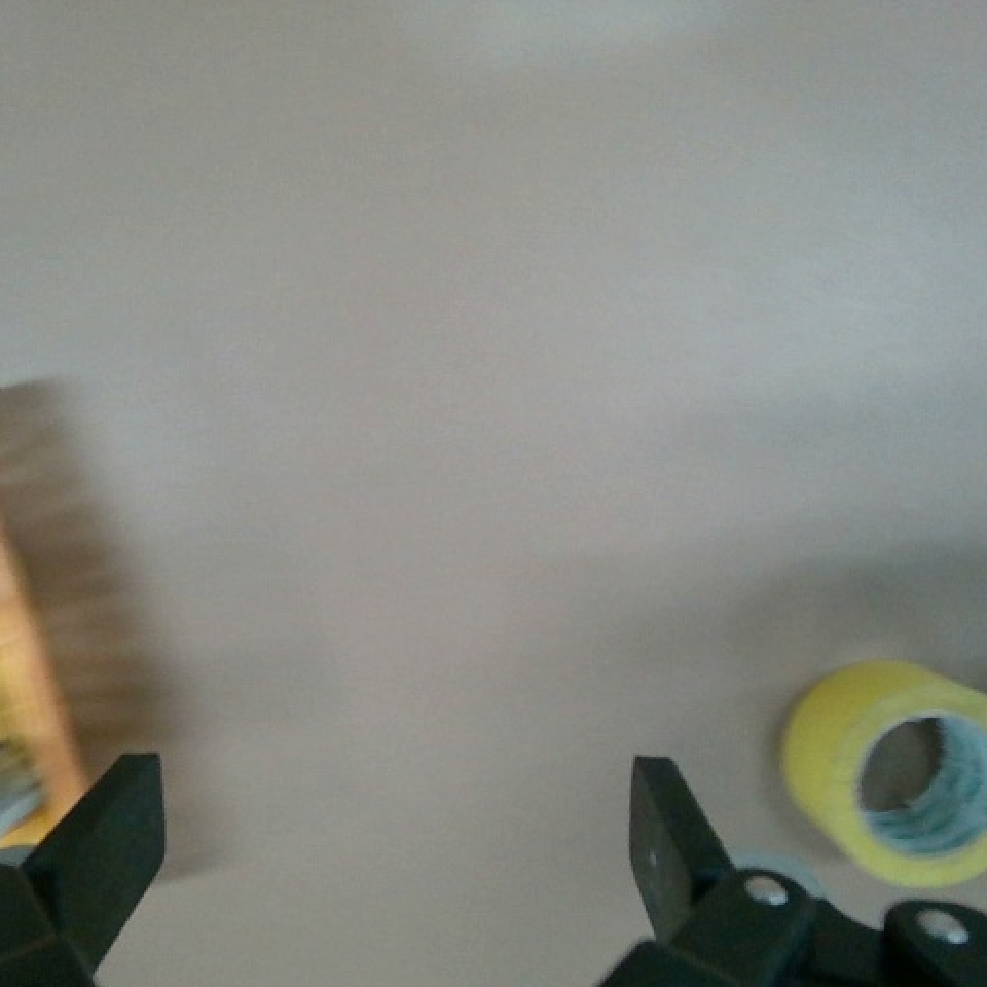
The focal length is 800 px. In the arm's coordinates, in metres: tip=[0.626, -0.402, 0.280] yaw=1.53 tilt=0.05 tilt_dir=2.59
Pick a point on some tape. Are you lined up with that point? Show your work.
Tape: pixel (963, 823)
Going straight down, the gripper lands at: (416, 594)
Error right in the image ≈ 0.287 m
Error up in the image ≈ -0.121 m
Image right, in the arm's axes = (cos(yaw), sin(yaw)) = (cos(1.53), sin(1.53)) = (0.041, 0.999)
Image up, in the arm's axes = (-sin(yaw), cos(yaw)) = (-0.999, 0.041)
Move = error right × image right + error up × image up = 0.287 × (0.041, 0.999) + (-0.121) × (-0.999, 0.041) = (0.133, 0.282) m
Goal = tip + move = (0.626, -0.402) + (0.133, 0.282) = (0.759, -0.120) m
Distance to move = √(0.133² + 0.282²) = 0.312 m
Lined up (within 0.02 m)? 0.312 ≥ 0.02, so no
